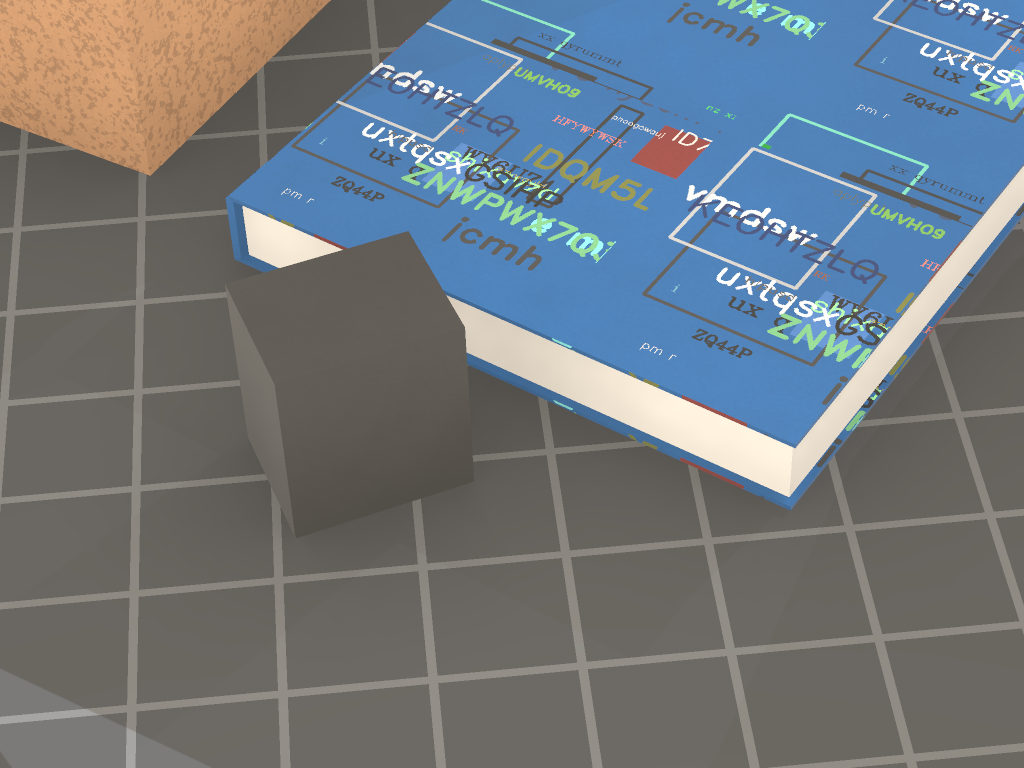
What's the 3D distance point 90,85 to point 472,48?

about 83 millimeters

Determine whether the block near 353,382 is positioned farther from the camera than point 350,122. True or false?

false

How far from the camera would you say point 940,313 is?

about 495 millimeters

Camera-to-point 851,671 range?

about 431 millimeters

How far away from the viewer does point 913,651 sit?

about 434 millimeters

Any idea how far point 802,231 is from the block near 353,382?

about 106 millimeters

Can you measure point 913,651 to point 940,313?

about 88 millimeters

